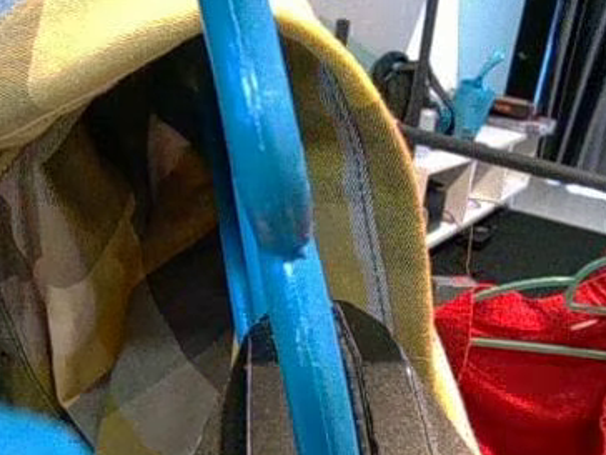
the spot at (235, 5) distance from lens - 60mm
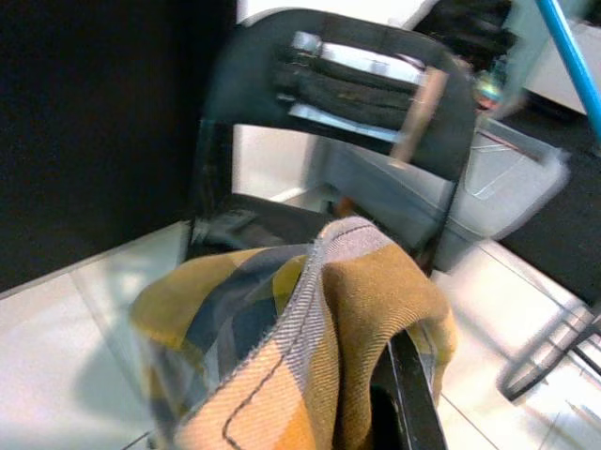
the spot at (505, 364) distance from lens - 1028mm
